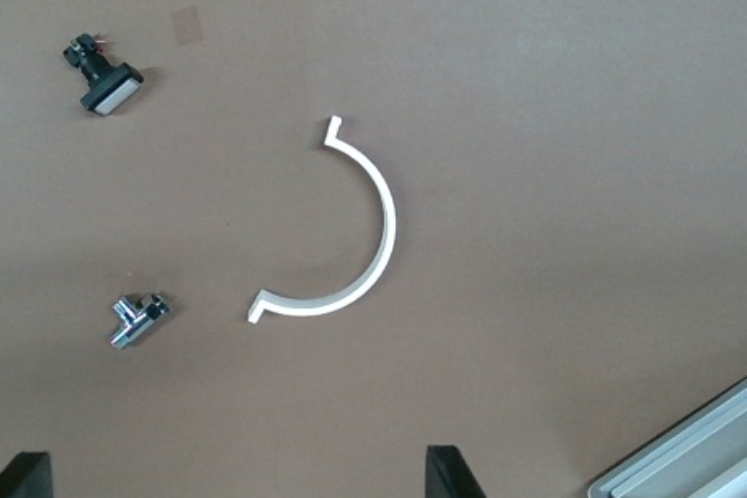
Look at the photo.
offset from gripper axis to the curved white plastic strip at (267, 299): Left 0.3cm, down 3.9cm.
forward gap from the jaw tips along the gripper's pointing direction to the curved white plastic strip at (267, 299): 39.4cm.
